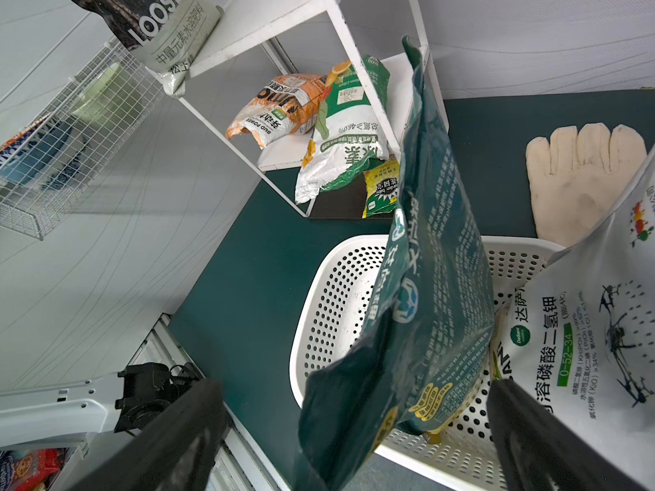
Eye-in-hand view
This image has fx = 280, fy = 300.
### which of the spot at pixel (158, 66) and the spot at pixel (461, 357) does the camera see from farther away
spot at pixel (158, 66)

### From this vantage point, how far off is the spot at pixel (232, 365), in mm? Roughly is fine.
572

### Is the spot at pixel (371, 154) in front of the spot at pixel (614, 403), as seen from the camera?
Nope.

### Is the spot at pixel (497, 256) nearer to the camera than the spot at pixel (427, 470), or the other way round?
spot at pixel (427, 470)

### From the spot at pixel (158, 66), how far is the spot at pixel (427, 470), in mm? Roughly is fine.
505

